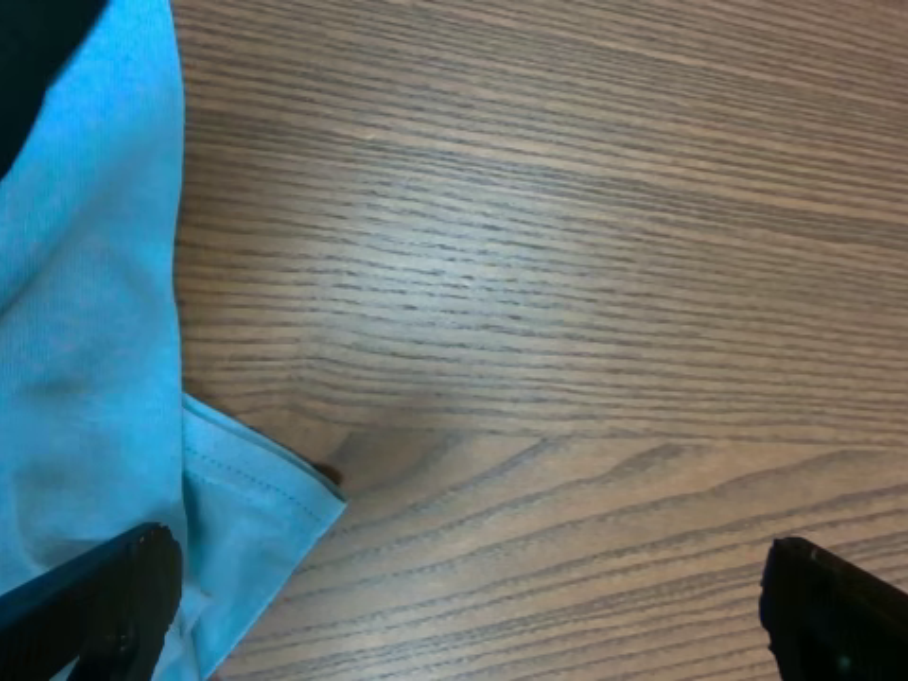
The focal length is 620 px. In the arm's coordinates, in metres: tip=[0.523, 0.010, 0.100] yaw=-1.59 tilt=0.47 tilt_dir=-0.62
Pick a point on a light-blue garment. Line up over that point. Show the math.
Light-blue garment: pixel (70, 447)
Where the gripper would land: (381, 423)
Gap right in the picture ~ -0.084 m
Gap up in the picture ~ -0.001 m
Picture right, in the arm's axes = (cos(yaw), sin(yaw)) = (cos(-1.59), sin(-1.59)) = (-0.019, -1.000)
Picture up, in the arm's axes = (-sin(yaw), cos(yaw)) = (1.000, -0.019)
Move = gap right * picture right + gap up * picture up = -0.084 * (-0.019, -1.000) + (-0.001) * (1.000, -0.019) = (0.001, 0.084) m
New position = tip + move = (0.523, 0.010) + (0.001, 0.084) = (0.524, 0.094) m
Distance to move = sqrt(0.001**2 + 0.084**2) = 0.084 m
Lined up to begin with (within 0.02 m)? 0.084 >= 0.02, so no
